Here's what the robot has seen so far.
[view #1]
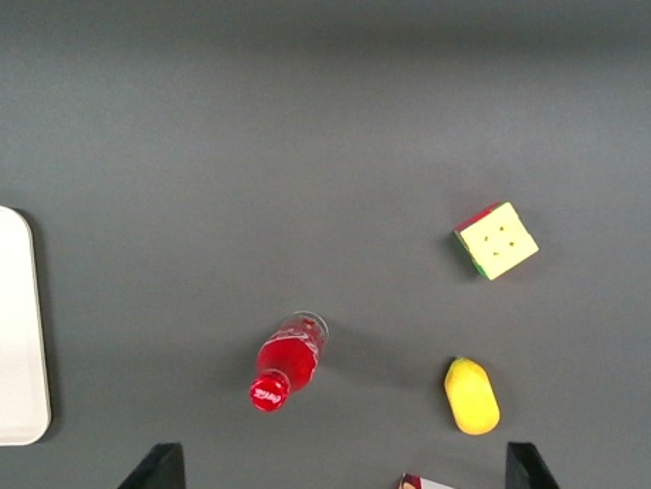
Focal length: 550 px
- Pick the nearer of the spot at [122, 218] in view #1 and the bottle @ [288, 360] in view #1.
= bottle @ [288, 360] in view #1
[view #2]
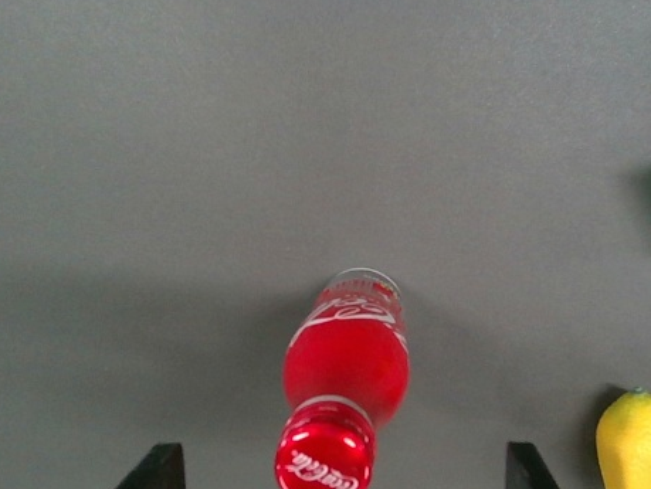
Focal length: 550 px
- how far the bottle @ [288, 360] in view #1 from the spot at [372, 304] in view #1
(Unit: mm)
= 155
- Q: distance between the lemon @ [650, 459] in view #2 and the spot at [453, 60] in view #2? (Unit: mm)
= 254
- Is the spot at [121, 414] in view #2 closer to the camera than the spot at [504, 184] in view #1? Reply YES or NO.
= YES
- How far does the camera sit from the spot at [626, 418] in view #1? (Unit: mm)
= 579
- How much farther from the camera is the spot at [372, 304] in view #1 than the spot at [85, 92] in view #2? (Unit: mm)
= 259
